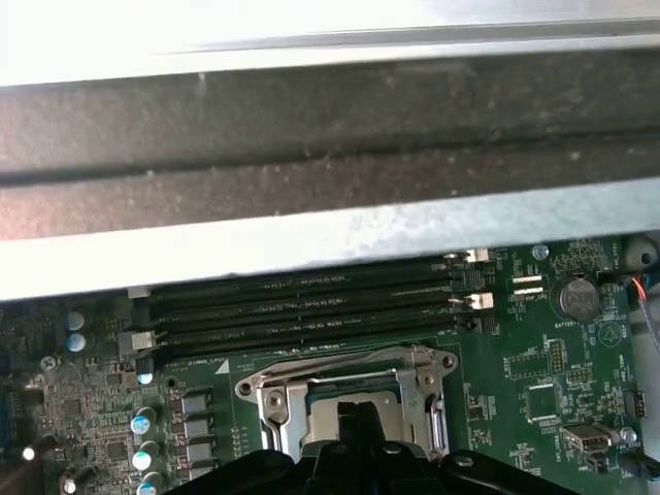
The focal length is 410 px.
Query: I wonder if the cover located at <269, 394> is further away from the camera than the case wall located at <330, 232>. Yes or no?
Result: yes
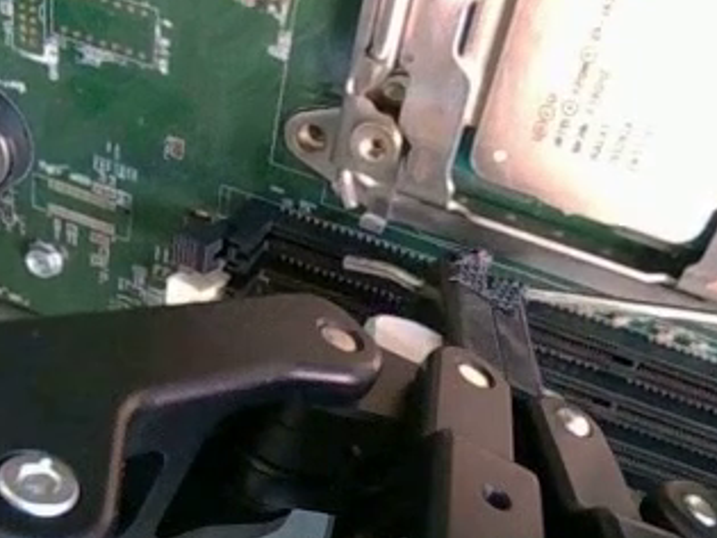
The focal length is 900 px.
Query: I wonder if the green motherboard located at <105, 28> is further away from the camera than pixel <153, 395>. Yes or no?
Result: yes
